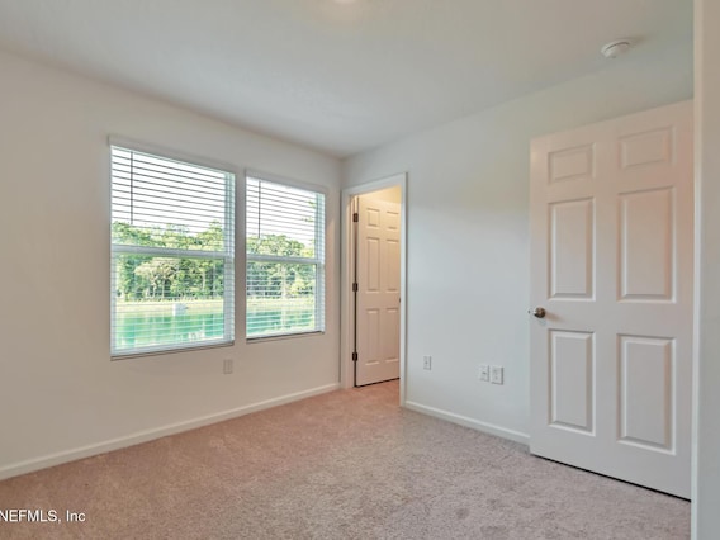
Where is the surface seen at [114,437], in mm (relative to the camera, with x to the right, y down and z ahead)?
(-1621, 1108, 2593)

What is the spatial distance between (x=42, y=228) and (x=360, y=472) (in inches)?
93.1

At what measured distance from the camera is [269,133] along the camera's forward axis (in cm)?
344

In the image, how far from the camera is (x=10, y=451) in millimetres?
2211

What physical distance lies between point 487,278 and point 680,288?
1.14 meters

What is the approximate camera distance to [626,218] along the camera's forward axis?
224cm

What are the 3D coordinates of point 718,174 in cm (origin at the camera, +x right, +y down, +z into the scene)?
(111, -30, 125)

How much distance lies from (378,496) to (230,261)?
207 cm

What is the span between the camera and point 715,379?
1.24 meters

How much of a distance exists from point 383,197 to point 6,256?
3.28 metres

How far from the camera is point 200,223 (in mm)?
3066

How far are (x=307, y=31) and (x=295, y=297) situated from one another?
231cm

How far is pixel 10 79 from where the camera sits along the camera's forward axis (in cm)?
224

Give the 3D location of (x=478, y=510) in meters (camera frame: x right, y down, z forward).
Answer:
(0.57, 1.16, 1.94)

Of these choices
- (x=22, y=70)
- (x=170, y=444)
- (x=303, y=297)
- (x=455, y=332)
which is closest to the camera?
(x=22, y=70)

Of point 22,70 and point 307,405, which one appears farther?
point 307,405

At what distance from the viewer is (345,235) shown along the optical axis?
405cm

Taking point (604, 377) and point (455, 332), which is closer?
point (604, 377)

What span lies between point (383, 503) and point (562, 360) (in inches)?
53.3

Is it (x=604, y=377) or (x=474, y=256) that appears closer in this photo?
(x=604, y=377)

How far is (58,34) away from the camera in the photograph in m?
2.07

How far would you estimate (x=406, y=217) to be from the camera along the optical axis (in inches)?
140

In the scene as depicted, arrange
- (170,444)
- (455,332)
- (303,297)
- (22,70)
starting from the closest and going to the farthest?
1. (22,70)
2. (170,444)
3. (455,332)
4. (303,297)
